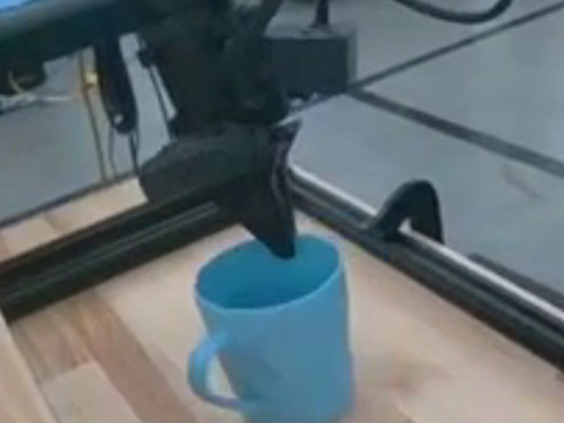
[request] depth of the point at (x=426, y=374)
[reply] ~22.3 inches.
[request] Taking the point at (x=193, y=90) as the closer one, how much farther is the point at (x=409, y=249)?
[reply] ~7.2 inches.
[request] whether the point at (x=168, y=6) is farther from the viewer than the point at (x=131, y=137)
Yes or no?
[reply] No.
[request] Of the point at (x=220, y=232) and the point at (x=529, y=32), which is a longer way from the camera?
[reply] The point at (x=529, y=32).
